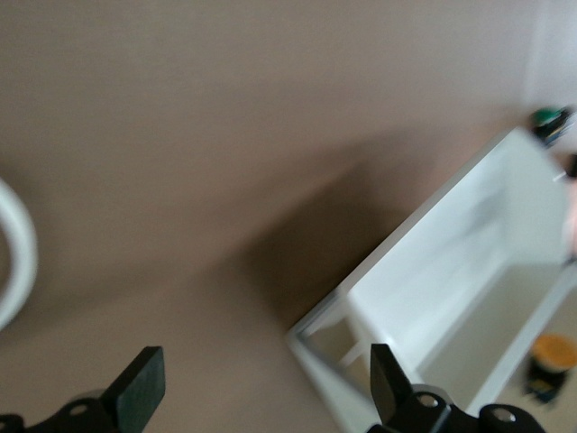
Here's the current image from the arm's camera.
<question>In this wrist-cam shot, is the white curved C-shaped plastic handle on the left or the right side of the fingers?</question>
<answer>left</answer>
<question>Depth of the white curved C-shaped plastic handle from the viewer? Use centimeters. No need to be exact.</question>
<answer>roughly 24 cm</answer>
